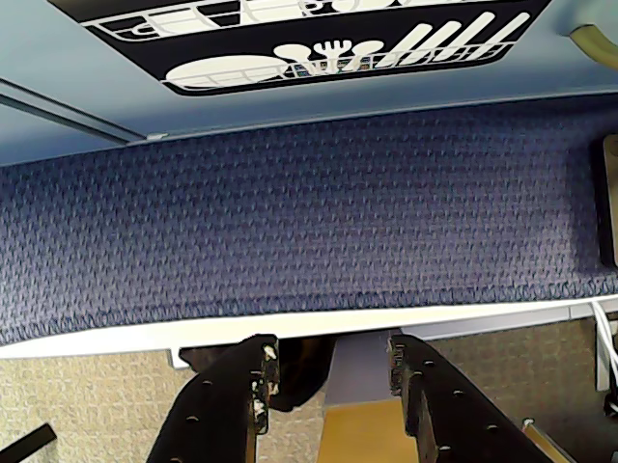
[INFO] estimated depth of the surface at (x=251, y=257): 35.4 centimetres
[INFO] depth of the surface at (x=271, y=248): 35.3 centimetres
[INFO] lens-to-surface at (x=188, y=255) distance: 35.4 centimetres
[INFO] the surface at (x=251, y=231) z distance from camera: 35.2 centimetres
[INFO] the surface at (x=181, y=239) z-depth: 35.3 centimetres
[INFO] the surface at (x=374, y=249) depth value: 35.2 centimetres
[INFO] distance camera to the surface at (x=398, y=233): 35.1 centimetres
